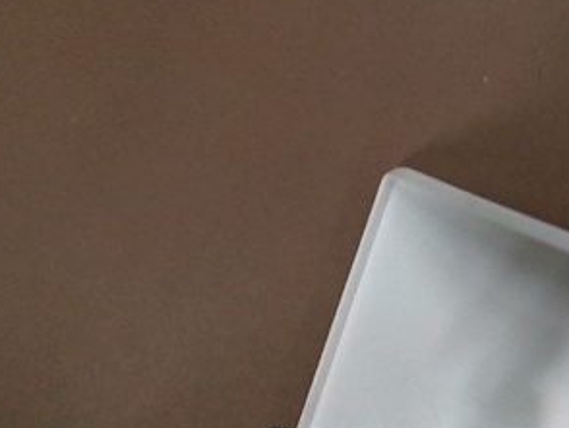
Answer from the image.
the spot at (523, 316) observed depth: 26 centimeters
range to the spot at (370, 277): 27 centimeters
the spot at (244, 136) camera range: 28 centimeters
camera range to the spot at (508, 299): 26 centimeters
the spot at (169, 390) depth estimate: 30 centimeters
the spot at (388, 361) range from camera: 27 centimeters
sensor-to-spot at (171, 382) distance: 30 centimeters
